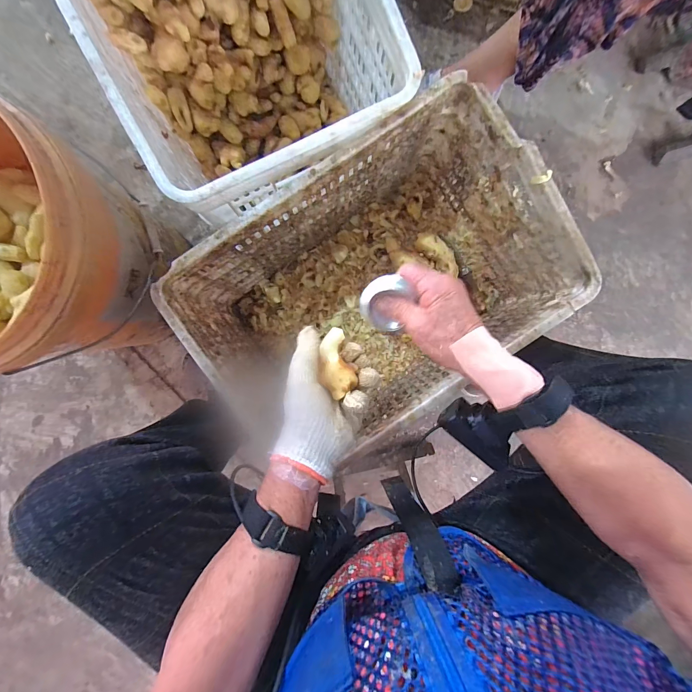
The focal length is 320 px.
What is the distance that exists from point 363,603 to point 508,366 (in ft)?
0.829

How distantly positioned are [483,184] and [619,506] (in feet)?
1.542

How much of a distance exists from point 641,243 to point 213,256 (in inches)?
35.52

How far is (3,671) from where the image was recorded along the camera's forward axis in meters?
0.711

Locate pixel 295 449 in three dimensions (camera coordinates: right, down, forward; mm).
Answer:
(-46, 96, 297)

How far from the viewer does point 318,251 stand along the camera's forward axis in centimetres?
66.6

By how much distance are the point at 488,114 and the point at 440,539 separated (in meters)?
0.517

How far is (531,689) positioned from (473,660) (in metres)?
0.030

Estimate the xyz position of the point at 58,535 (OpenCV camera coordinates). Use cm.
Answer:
(-20.9, 13.8, 23.5)

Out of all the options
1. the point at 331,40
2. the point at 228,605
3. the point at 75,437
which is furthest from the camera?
the point at 75,437

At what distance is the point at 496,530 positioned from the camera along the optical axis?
348 mm

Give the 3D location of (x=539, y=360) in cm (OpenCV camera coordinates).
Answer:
(27.9, 2.2, 45.3)

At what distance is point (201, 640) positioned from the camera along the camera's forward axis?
239 millimetres

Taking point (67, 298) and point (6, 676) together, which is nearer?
point (67, 298)

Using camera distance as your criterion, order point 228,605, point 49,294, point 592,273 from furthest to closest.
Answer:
point 592,273 > point 49,294 > point 228,605

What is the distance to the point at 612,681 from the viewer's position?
0.580 feet

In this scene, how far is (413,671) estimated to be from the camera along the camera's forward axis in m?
0.188

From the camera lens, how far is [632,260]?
725mm

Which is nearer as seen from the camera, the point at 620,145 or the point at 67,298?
the point at 67,298

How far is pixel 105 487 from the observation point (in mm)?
254

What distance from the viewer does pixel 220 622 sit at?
246 millimetres

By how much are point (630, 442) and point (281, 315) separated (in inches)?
22.51

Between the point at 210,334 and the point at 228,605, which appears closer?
the point at 228,605
